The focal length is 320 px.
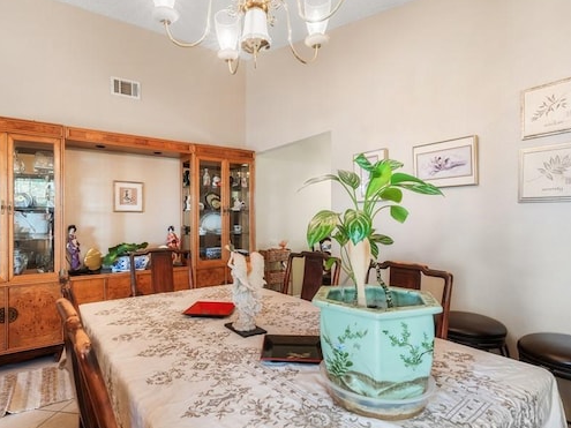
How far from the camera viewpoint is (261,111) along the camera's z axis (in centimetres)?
406

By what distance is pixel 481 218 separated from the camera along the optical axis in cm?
236

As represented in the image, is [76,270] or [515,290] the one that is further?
[76,270]

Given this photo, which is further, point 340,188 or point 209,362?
point 340,188

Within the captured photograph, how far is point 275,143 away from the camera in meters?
3.85

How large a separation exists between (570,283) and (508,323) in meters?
0.43

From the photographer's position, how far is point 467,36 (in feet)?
8.09

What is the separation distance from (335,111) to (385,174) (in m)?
2.56

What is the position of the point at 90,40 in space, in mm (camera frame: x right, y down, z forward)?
(-1948, -1719, 3084)

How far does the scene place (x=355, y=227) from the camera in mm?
813

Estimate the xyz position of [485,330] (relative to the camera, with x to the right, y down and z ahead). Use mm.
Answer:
(1118, 664, 1921)

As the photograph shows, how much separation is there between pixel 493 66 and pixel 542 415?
2.18m

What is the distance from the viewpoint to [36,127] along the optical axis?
8.34 feet

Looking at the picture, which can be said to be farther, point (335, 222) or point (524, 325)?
point (524, 325)

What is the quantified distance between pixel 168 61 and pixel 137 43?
0.36m

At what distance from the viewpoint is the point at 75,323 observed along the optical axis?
2.55 feet

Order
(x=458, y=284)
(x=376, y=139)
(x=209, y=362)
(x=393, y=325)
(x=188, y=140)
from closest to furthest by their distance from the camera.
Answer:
1. (x=393, y=325)
2. (x=209, y=362)
3. (x=458, y=284)
4. (x=376, y=139)
5. (x=188, y=140)

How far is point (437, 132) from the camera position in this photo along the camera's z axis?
259 centimetres

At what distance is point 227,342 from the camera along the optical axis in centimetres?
126

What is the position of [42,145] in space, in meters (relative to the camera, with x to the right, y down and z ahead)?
(-2.13, -0.59, 2.63)

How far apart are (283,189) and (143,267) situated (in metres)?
2.20

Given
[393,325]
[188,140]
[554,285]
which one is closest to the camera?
[393,325]

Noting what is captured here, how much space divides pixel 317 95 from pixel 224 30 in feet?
5.76
